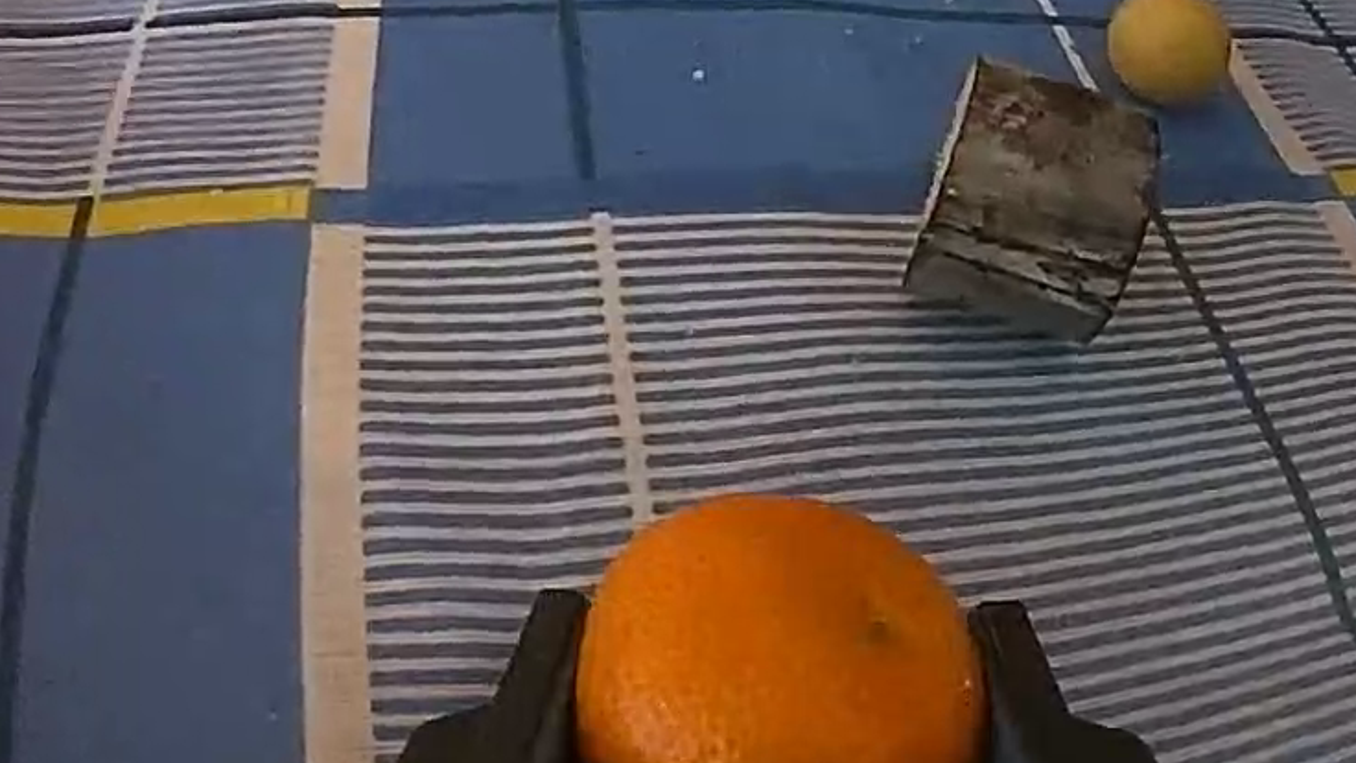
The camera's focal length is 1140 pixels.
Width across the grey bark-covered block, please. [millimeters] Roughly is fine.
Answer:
Best guess: 28mm.
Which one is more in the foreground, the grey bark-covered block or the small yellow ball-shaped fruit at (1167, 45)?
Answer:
The grey bark-covered block is in front.
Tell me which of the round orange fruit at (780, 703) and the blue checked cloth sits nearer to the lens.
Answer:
The round orange fruit is the nearer one.
